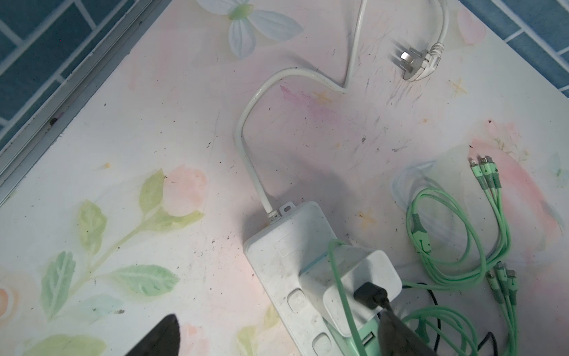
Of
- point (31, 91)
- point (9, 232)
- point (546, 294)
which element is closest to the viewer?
point (9, 232)

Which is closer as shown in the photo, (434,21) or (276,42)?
(276,42)

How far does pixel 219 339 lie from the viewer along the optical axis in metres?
0.201

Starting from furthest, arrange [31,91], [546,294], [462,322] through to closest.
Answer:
[546,294], [462,322], [31,91]

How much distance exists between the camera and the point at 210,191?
222mm

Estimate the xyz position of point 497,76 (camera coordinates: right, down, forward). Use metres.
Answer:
(0.302, -0.134, 0.345)

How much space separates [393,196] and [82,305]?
320 mm

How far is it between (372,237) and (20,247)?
324mm

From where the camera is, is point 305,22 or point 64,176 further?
point 305,22

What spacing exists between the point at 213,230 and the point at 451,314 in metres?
0.279

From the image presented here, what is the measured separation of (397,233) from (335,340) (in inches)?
5.19

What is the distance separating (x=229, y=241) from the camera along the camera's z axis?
0.714 ft

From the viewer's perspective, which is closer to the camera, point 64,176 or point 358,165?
point 64,176

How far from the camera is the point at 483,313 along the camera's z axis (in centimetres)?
27.4

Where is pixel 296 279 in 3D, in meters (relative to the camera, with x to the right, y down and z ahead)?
(0.010, 0.082, 0.195)

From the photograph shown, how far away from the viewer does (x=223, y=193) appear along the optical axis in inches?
8.83

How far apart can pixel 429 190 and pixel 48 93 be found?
0.442 metres

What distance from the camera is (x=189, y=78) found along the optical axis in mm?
236

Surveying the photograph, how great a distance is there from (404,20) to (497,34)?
0.158 m

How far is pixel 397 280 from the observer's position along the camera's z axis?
0.156m

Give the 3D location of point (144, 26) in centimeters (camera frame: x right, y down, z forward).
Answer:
(-14.2, -14.3, 23.6)

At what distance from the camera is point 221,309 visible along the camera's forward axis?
20.6 cm

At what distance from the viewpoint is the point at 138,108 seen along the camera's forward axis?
21.9cm
